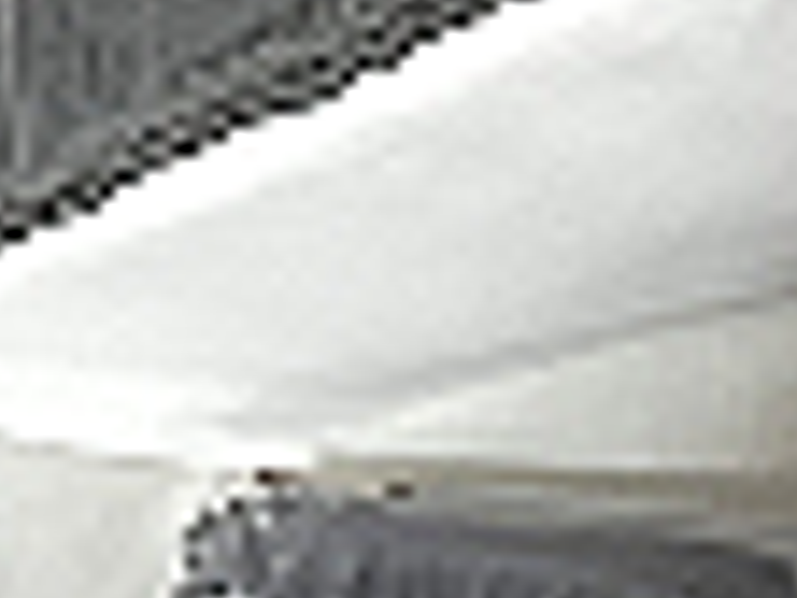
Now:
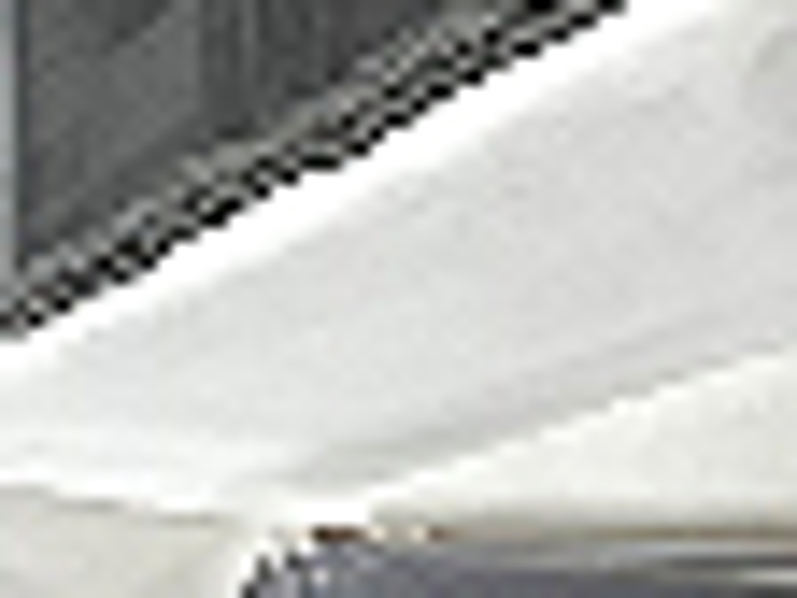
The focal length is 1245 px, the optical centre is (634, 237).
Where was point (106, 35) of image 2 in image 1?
out of view
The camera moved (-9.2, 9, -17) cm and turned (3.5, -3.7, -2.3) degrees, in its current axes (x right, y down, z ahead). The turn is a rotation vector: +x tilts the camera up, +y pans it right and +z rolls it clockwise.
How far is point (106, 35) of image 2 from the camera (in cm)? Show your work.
In image 1: out of view, so can't triangulate
Depth ≈ 171.9 cm
